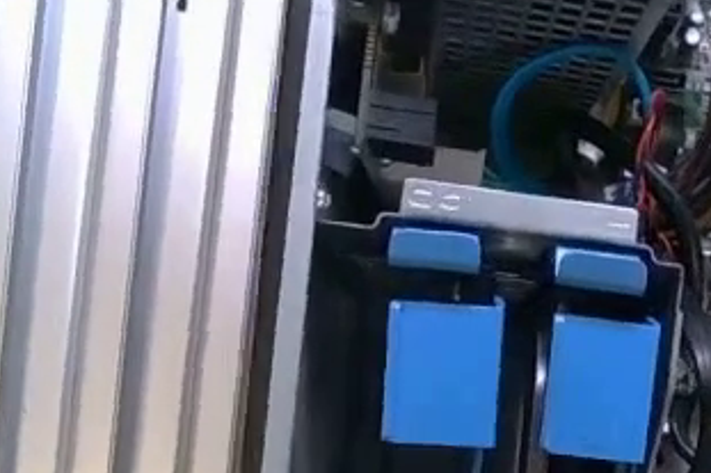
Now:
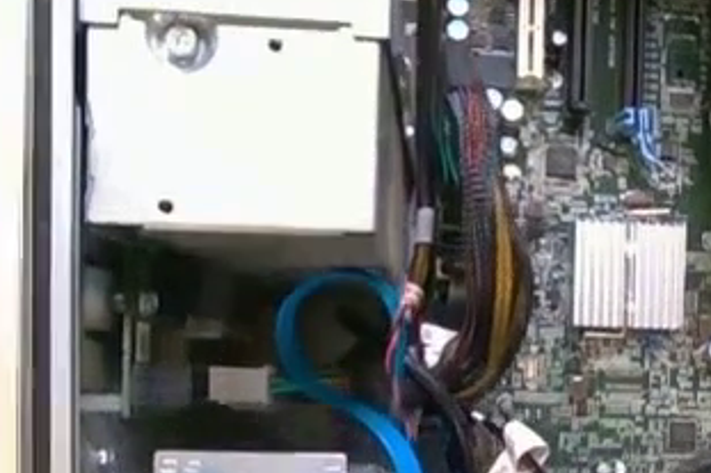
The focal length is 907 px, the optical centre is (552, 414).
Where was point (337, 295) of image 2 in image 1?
[558, 90]
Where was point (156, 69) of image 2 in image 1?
out of view
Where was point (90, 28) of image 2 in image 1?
out of view
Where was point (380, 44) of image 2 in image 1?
out of view
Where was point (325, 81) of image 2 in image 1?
out of view
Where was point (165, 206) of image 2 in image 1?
out of view
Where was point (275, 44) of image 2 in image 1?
out of view
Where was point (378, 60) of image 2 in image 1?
out of view
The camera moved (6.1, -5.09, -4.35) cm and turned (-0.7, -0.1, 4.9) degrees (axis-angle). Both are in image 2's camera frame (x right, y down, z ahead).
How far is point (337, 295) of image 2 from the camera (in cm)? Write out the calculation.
In image 1: (558, 90)
Lens distortion: small
Without the rotation = (558, 90) rotated by (0.7, 0.1, -4.9) degrees = (531, 78)
Shift in y = 78 - 295 = -217 px
Pixels from centre = 78 - 414 = -336 px
Depth = (focal length * move down - pixels from centre * move ahead) / shift = (907 * (-5.09) - (-336) * (-4.35)) / (-217) = (-4616.63 - 1461.6) / (-217) = -6078.23 / (-217) = 28.0 cm
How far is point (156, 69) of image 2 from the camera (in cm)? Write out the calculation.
In image 1: out of view, so can't triangulate
Depth by eye ~ 19.3 cm
